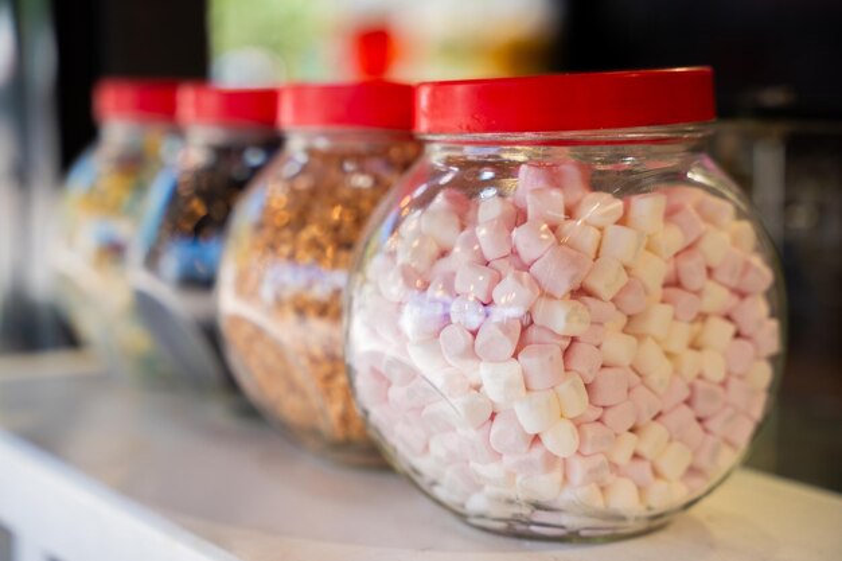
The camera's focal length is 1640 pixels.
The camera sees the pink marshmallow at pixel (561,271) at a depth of 520mm.
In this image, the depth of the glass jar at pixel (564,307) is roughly 520mm.
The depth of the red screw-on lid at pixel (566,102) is 529mm.
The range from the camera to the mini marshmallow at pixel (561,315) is 520mm.
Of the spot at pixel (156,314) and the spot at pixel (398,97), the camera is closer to the spot at pixel (398,97).
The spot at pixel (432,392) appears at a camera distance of 547mm.
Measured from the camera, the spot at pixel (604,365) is 529mm away.
